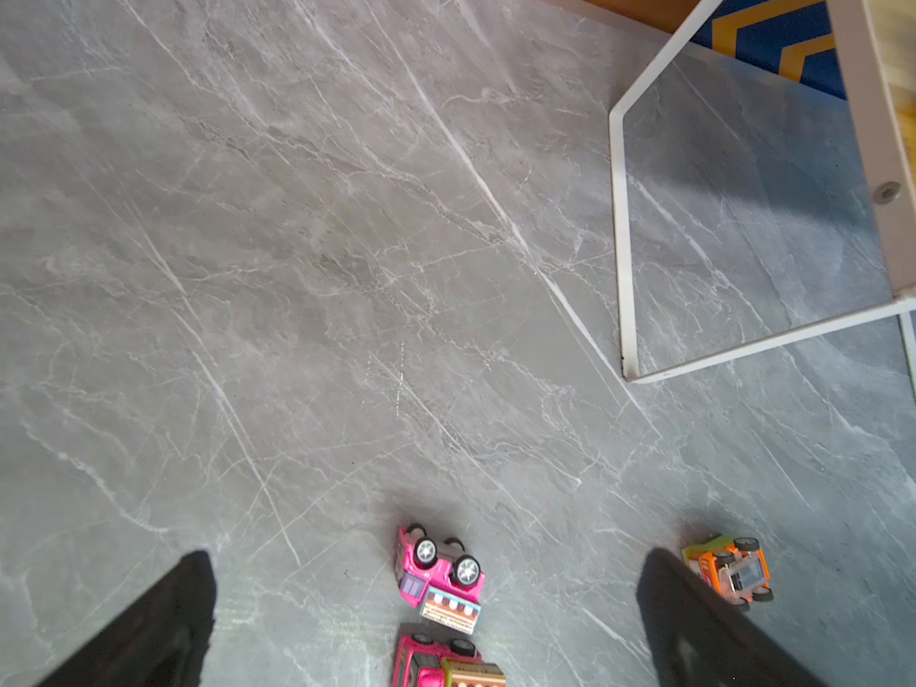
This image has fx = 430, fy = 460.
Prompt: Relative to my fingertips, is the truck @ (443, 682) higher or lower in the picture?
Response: lower

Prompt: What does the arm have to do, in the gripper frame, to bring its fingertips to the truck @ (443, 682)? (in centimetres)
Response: right: 0.8 centimetres, down: 13.7 centimetres, forward: 4.8 centimetres

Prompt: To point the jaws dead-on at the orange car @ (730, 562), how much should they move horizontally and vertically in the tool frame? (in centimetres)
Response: right: 17.4 centimetres, down: 13.6 centimetres

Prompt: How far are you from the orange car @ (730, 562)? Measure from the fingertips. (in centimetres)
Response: 24.3 centimetres

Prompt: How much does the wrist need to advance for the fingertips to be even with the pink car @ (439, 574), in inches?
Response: 3.1 inches

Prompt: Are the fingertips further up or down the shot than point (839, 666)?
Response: up

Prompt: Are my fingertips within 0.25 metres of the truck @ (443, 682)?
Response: yes

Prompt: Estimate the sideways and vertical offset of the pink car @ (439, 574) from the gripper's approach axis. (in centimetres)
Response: right: 0.6 centimetres, down: 11.0 centimetres

